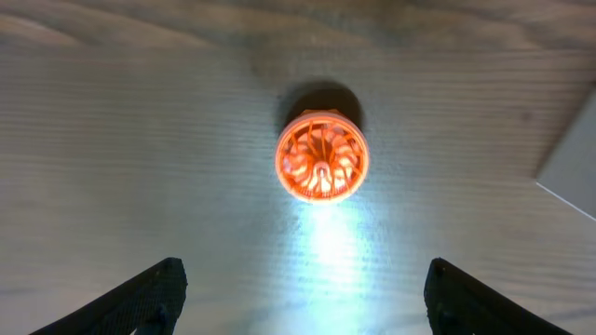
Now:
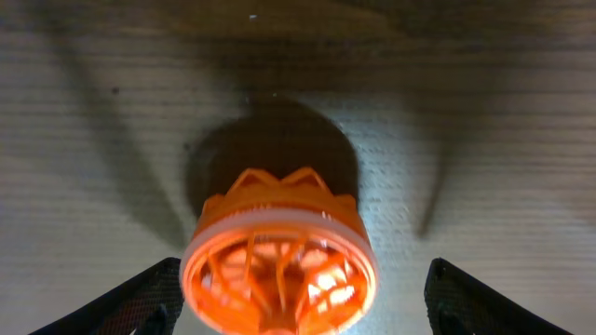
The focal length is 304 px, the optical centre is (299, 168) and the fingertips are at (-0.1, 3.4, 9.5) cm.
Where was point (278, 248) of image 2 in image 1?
[322, 132]
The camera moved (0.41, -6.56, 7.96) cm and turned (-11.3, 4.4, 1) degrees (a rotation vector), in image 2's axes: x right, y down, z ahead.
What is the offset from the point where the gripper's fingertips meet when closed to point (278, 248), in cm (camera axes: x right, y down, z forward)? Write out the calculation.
Same point in image 1: (322, 132)
Lens distortion: small
With the camera's turn undone = (322, 132) rotated by (11.3, -4.4, -1) degrees = (298, 69)
Parallax in y = 69 - 248 = -179 px
Pixels from centre = 69 - 168 = -99 px
Depth = (focal length × move down - pixels from centre × move ahead) / parallax = (304 × (-6.56) - (-99) × 7.96) / (-179) = (-1994.24 - (-788.04)) / (-179) = -1206.2 / (-179) = 6.7 cm
Right of the camera = (x - centre x) × depth / focal length = (278 - 299) × 6.7 / 304 = -0.5 cm
Down from the camera = (y - centre y) × depth / focal length = (248 - 168) × 6.7 / 304 = 1.8 cm
Offset = (right, down, depth) - fingertips = (-0.5, 1.8, 6.7) - (-0.1, 3.4, 9.5) = (-0.4, -1.6, -2.8) cm
If I closed now, would that point be between the fingertips? no
